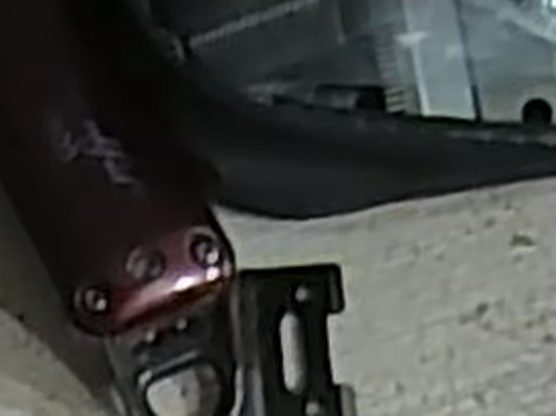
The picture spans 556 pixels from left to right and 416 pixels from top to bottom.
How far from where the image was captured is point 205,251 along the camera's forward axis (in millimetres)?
315

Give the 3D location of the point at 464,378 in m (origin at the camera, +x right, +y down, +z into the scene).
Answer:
(0.038, 0.035, 0.334)

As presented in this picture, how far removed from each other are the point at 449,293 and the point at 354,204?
0.091ft

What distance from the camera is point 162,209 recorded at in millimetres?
315

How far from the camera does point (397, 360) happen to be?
1.103ft

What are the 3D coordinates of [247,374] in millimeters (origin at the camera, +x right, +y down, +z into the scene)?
(-6, 34, 333)

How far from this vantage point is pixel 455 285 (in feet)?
1.135

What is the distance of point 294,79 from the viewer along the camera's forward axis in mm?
345

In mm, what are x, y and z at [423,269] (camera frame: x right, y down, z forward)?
(31, 13, 348)

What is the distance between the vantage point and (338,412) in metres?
0.330

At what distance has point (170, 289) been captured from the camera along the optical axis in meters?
0.312

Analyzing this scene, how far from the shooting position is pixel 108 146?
318 mm

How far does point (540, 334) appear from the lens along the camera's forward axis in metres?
0.339

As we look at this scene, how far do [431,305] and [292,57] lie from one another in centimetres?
6.1

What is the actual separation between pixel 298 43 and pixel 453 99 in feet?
0.117

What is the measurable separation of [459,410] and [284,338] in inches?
1.55
